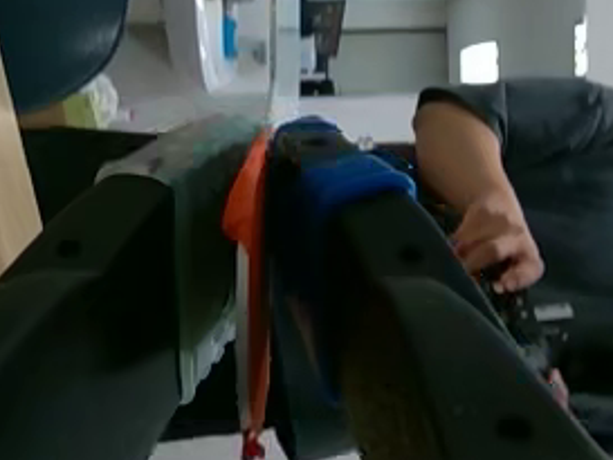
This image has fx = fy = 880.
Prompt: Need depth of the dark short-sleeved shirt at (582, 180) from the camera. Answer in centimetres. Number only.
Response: 107.5

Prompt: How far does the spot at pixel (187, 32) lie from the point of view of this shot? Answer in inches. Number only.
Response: 87.7

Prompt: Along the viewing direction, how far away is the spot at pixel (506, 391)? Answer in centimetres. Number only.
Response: 6.9

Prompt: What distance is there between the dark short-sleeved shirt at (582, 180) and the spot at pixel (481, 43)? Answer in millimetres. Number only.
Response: 2169

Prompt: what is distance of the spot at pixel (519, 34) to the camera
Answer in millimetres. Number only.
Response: 2948

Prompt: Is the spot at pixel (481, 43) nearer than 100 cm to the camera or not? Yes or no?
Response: No.

